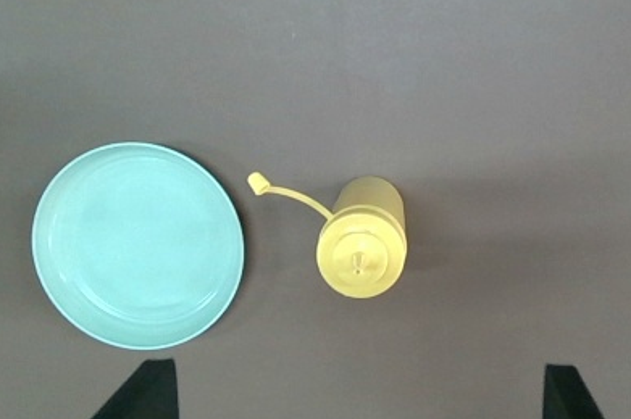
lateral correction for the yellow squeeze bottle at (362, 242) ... left
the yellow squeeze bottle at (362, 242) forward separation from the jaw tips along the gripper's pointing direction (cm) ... 25.7
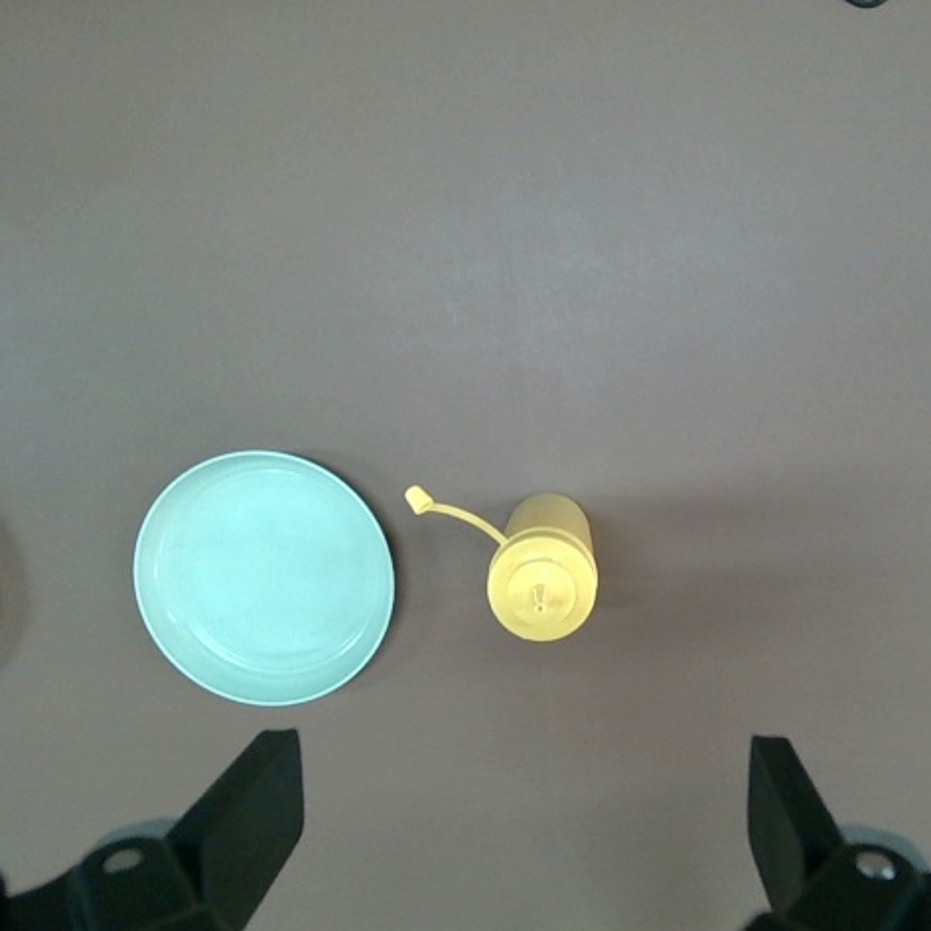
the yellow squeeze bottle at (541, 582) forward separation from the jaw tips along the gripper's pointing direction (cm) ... 25.6
